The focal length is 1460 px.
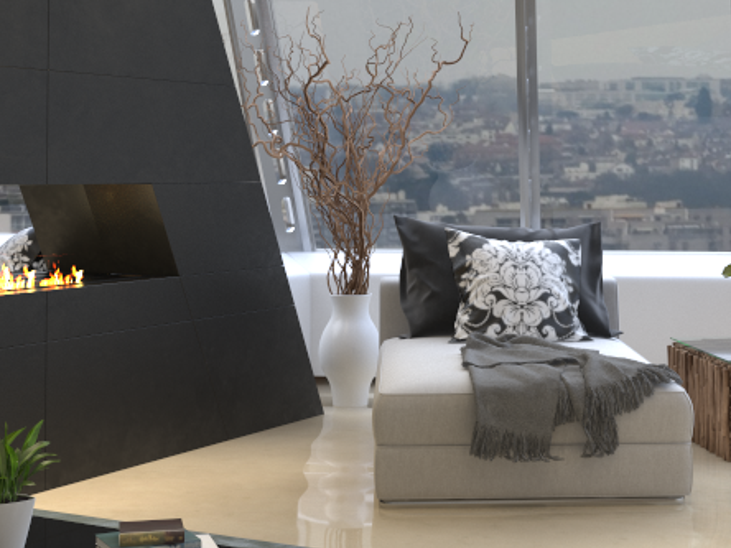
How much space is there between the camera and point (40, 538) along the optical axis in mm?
4208

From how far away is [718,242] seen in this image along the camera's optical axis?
8.34m

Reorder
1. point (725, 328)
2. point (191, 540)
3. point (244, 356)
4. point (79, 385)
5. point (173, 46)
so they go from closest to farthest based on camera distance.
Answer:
point (191, 540) → point (79, 385) → point (173, 46) → point (244, 356) → point (725, 328)

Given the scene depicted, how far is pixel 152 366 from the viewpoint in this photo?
6.24 metres

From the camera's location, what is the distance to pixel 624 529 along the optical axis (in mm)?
4987

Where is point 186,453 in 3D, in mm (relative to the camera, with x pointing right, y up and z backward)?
(-759, -762, -6438)

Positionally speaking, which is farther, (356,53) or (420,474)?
(356,53)

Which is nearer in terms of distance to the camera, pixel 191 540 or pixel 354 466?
pixel 191 540

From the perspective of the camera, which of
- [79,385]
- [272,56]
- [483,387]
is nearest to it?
[483,387]

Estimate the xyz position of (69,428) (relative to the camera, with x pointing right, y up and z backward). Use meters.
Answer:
(-1.13, -0.59, -5.83)

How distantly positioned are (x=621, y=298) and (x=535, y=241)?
1290mm

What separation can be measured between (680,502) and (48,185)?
2.87 m

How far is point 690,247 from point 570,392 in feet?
11.1

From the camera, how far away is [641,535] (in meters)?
4.89

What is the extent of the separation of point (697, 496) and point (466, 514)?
90 cm

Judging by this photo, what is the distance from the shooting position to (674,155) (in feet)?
26.9

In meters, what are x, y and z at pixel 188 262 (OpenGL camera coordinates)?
(-0.76, 0.05, -6.41)

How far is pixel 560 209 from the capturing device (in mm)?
8455

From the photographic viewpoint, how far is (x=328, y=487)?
5.71 m

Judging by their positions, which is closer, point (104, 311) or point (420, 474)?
point (420, 474)

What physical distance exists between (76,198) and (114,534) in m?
2.73

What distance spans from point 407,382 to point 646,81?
3.36 m

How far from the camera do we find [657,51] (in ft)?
26.3
